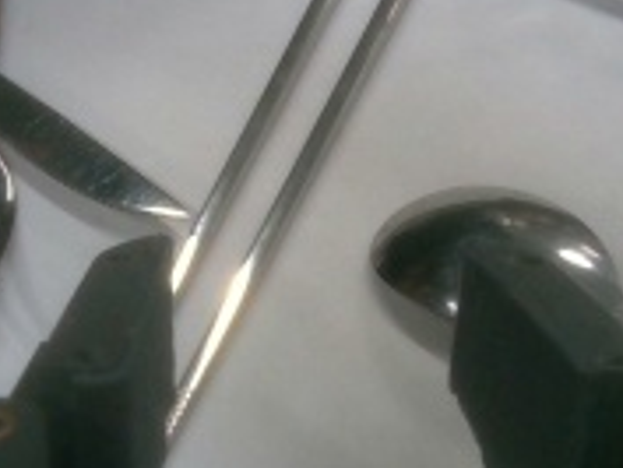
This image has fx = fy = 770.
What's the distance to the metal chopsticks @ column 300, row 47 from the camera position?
8.3 inches
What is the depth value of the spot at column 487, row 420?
3.4 inches
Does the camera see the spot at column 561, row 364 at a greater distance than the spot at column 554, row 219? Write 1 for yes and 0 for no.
0
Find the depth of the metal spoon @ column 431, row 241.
6.5 inches
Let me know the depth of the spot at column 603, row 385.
2.8 inches
